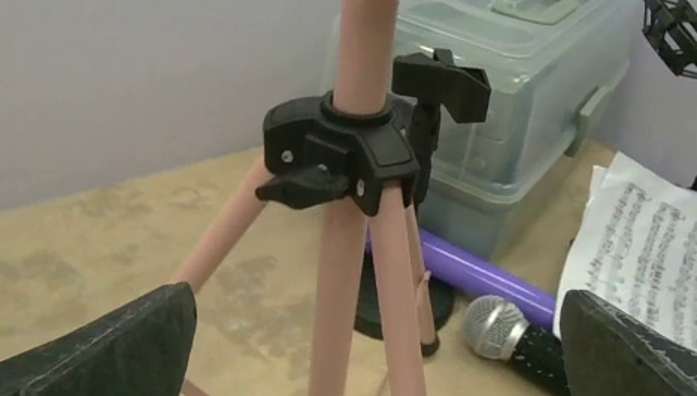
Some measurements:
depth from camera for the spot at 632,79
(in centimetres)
85.2 centimetres

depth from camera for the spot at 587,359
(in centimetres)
12.3 centimetres

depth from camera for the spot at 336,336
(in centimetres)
29.8 centimetres

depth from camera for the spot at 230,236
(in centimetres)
27.0 centimetres

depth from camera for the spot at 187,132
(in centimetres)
70.7 centimetres

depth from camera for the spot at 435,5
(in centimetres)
59.3 centimetres

